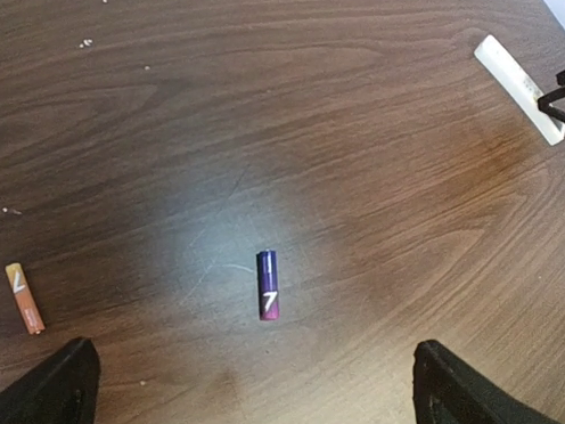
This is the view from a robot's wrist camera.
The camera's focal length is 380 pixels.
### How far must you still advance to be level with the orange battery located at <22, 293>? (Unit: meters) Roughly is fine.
0.08

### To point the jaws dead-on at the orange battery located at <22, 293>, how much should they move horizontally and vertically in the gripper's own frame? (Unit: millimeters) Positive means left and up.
[138, -60]

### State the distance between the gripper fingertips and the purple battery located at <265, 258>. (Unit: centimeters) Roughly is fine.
14

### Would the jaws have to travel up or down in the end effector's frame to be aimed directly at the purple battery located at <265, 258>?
down

